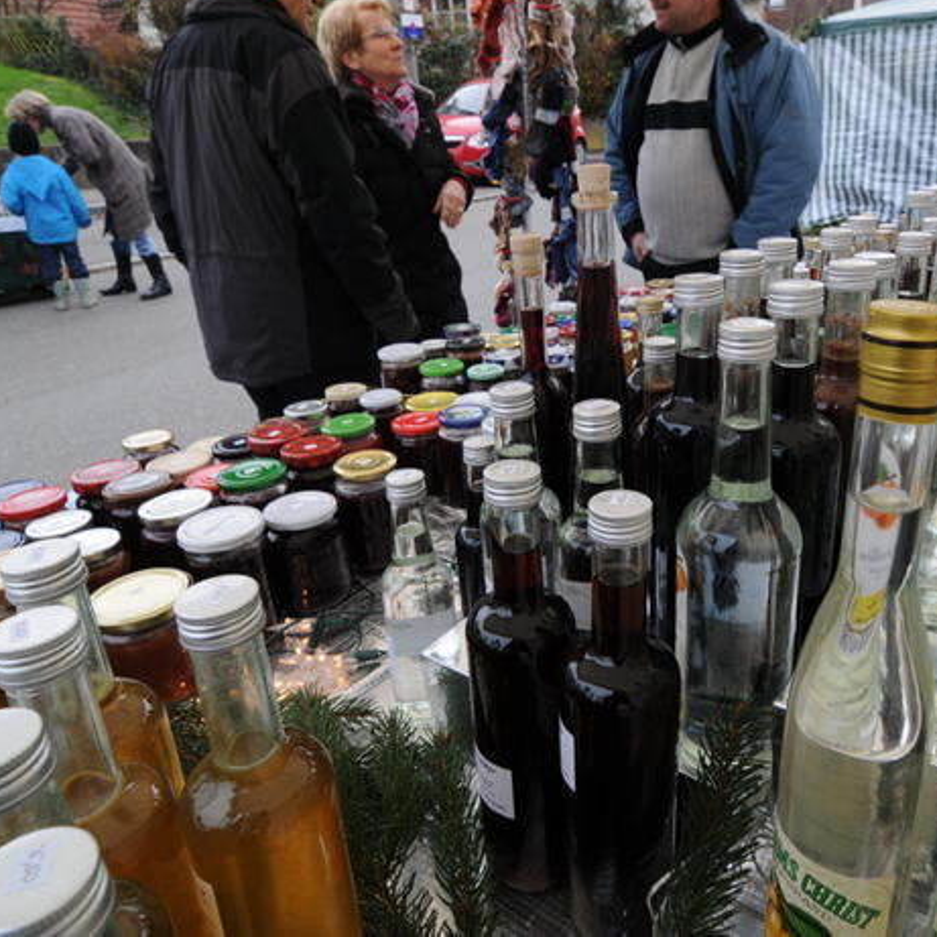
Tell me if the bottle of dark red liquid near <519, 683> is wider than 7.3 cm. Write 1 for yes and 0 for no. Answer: 0
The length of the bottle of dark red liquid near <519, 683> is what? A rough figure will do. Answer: 26 cm
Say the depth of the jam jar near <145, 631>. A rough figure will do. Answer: 62 cm
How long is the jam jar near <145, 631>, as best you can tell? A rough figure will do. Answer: 9 cm
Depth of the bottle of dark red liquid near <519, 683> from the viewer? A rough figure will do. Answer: 55 cm
